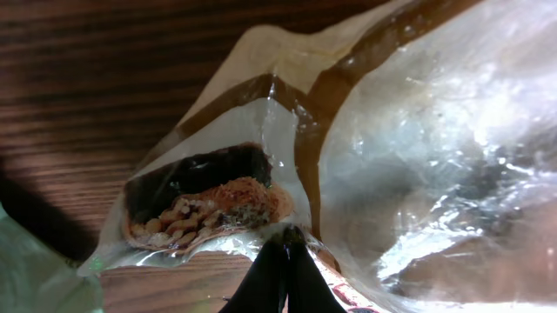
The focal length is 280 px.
1. Q: distance between point (405,193) and point (270,236)?
[a] 0.9 cm
[b] 8.7 cm
[c] 1.9 cm
[d] 4.0 cm
[d]
2. Find out if point (270,236) is farther than 6 cm from the camera
[a] No
[b] Yes
[b]
3. distance point (186,265) and point (446,119)
[a] 18.0 cm
[b] 9.6 cm
[b]
4. What is the distance between point (341,249) and point (340,197), measured point to point (cm)?
2.3 cm.
5. Find the depth of point (340,197).
[a] 13.5 cm
[b] 7.7 cm
[b]
